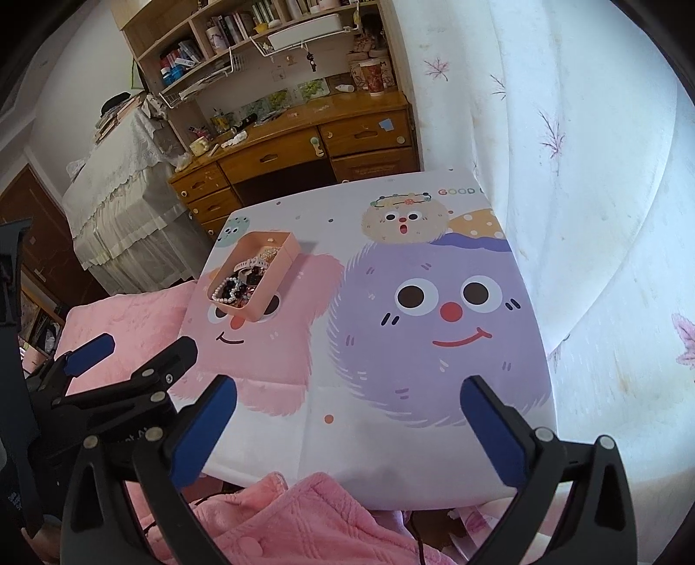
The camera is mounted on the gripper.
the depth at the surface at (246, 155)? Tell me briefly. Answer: Roughly 95.7 cm from the viewpoint.
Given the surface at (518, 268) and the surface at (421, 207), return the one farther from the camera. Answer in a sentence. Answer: The surface at (421, 207) lies farther out.
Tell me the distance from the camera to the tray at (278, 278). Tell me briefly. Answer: Looks like 47.6 cm.
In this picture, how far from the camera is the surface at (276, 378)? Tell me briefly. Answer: 37.9 cm from the camera.
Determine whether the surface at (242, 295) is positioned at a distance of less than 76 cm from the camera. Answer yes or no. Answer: Yes
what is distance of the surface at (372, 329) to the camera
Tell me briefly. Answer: 38.4 cm.
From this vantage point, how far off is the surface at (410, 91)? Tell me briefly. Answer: Around 70.6 cm.
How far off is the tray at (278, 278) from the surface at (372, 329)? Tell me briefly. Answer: 20.4 cm
